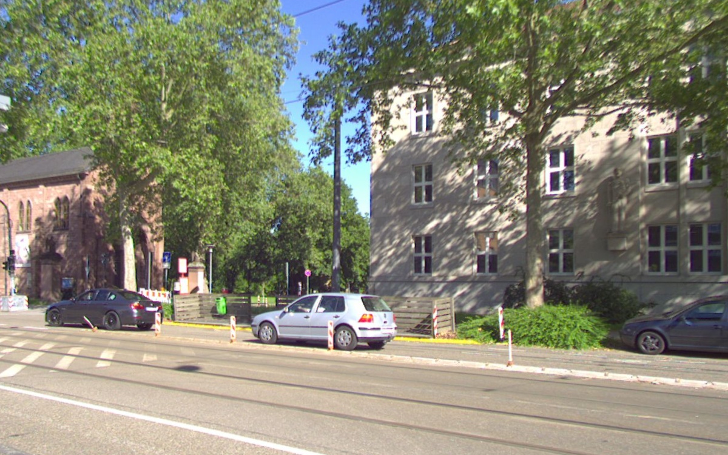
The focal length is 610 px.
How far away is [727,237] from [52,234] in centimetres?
4209

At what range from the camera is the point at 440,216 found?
30.6 m

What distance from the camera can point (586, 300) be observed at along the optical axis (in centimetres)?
2354

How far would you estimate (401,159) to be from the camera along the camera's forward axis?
32.0 m

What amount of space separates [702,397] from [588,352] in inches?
292

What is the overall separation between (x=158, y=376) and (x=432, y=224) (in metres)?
21.6

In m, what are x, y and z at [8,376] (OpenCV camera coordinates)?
(-6.30, 2.55, 9.85)

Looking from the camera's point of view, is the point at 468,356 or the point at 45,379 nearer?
the point at 45,379

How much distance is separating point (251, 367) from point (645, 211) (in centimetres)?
2001

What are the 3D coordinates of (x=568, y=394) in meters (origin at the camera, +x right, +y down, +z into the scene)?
(3.09, 2.49, 9.64)

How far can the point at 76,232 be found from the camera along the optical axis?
4280 cm

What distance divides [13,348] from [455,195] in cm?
2117

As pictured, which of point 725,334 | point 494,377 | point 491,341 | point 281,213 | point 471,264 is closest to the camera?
point 494,377

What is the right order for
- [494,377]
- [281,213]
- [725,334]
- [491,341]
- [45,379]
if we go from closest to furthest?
[45,379], [494,377], [725,334], [491,341], [281,213]

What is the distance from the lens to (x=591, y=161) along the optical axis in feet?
89.8

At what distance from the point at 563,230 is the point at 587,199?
152 centimetres

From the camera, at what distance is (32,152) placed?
7056 centimetres

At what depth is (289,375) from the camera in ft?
35.9

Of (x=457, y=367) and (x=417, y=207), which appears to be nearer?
(x=457, y=367)

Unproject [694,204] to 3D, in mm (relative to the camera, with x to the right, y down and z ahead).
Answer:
(12607, -791, 25650)

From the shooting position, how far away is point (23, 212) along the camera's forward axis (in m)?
45.6

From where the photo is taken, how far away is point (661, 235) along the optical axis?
26.2 meters

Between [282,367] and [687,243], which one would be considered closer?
[282,367]
